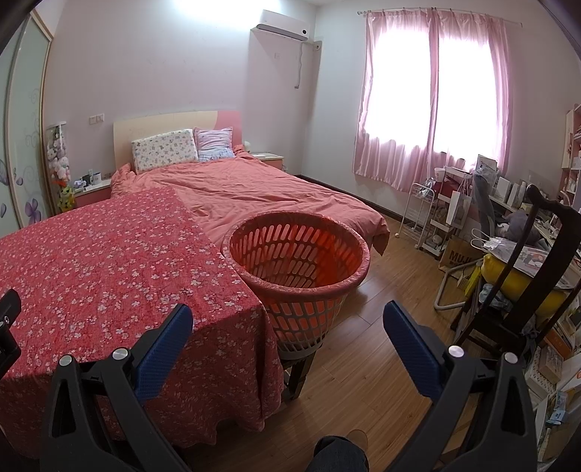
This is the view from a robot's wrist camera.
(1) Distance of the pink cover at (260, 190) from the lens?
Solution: Estimated at 144.4 centimeters.
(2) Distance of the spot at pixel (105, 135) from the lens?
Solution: Estimated at 157.4 centimeters.
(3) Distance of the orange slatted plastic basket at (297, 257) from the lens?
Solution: Estimated at 56.6 centimeters.
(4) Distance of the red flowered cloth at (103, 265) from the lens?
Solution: Estimated at 27.6 centimeters.
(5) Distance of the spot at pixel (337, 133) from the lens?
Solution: Estimated at 278.1 centimeters.
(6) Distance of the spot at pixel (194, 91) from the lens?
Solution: Estimated at 199.3 centimeters.
